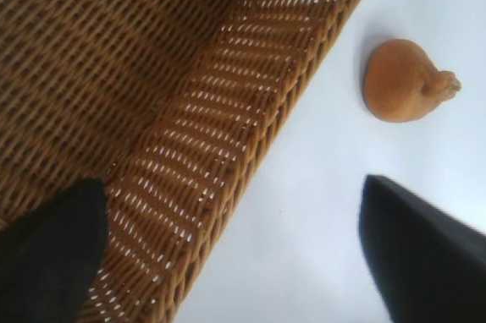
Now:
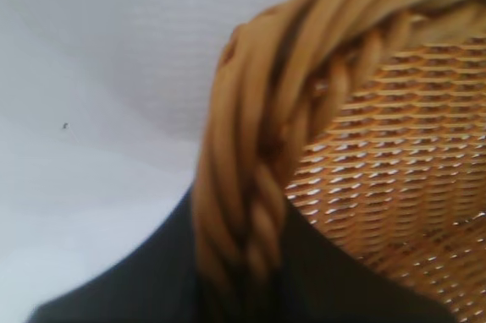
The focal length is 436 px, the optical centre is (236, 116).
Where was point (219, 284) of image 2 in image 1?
moved
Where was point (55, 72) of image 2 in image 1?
out of view
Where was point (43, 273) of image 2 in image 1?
out of view
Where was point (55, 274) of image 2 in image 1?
out of view
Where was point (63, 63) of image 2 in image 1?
out of view
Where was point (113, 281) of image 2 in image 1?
on the gripper
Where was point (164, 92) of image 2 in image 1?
out of view
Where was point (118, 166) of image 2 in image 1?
out of view
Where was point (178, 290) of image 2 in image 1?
on the gripper
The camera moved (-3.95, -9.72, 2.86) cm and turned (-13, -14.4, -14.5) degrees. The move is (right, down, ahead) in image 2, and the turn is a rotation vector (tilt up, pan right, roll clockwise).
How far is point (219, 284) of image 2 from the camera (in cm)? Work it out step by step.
In image 1: it moved, so can't triangulate
Estimated depth ≈ 8.7 cm
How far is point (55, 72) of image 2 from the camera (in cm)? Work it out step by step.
In image 1: out of view, so can't triangulate
Estimated depth ≈ 18.3 cm
